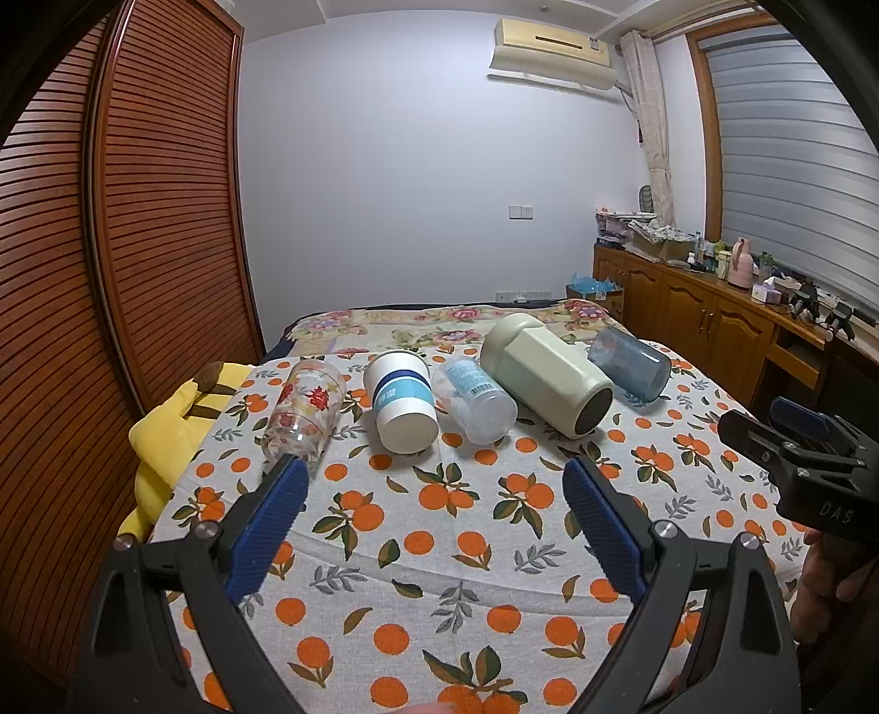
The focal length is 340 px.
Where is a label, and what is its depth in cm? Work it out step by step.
Location: (401, 388)
Endpoints: (375, 399), (429, 388)
Apparent size = sqrt((429 - 375)**2 + (399 - 388)**2) = 55 px
Real size ~ 5.0 cm
Depth = focal length * real size / apparent size = 340 * 5.0 / 55 = 30.9 cm
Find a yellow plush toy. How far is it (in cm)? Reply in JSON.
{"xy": [166, 440], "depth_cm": 39.1}
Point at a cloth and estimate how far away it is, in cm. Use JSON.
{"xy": [446, 584], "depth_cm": 18.3}
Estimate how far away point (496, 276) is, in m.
2.26
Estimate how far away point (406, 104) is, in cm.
166.0
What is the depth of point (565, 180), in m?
1.97
